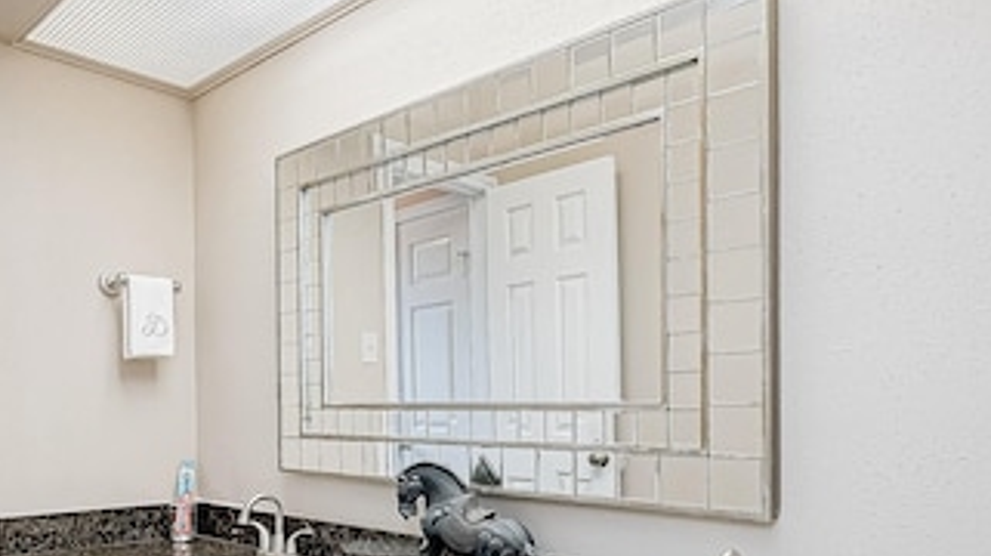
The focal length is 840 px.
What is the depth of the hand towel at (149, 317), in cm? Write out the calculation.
Edge pixels: (148, 275), (146, 360)
Actual size ~ 23.4 cm
Apparent size = sqrt((148 - 146)**2 + (360 - 275)**2) = 85 px
Distance = focal length * actual size / apparent size = 840 * 23.4 / 85 = 231.2 cm
